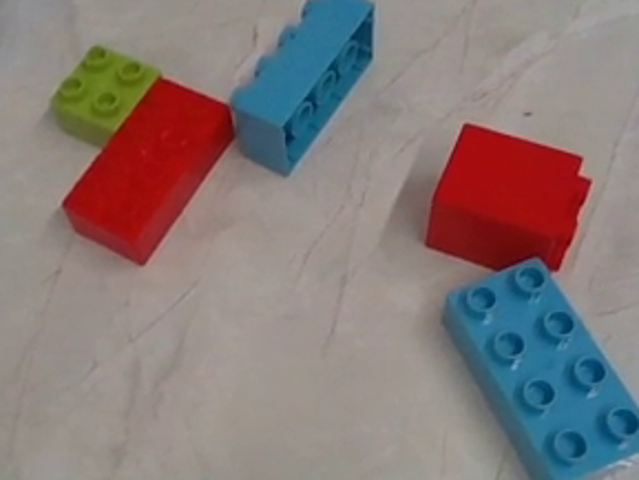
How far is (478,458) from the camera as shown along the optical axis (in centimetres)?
26.8

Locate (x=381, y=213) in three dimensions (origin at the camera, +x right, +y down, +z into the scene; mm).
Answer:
(21, -9, 309)

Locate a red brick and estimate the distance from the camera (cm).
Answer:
(147, 169), 29.8 cm

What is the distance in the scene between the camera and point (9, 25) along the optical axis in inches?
14.15

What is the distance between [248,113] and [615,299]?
0.133 metres

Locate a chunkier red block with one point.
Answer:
(507, 195)

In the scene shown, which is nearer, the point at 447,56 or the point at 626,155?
the point at 626,155

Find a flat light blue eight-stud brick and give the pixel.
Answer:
[547,377]

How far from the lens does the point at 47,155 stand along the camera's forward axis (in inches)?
12.83

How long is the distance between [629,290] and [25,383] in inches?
7.85

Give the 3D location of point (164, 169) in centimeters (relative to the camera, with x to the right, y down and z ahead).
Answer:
(-5.4, -2.5, 29.8)

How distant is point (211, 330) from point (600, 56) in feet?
0.589

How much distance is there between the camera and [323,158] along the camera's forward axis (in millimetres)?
322

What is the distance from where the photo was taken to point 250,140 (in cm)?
31.1

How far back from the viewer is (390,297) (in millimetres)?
294

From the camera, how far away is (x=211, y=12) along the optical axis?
35.9cm

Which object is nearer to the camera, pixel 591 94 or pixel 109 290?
pixel 109 290

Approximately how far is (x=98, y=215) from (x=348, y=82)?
0.107 meters

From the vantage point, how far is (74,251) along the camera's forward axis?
12.01 inches

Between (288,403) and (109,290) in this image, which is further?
(109,290)
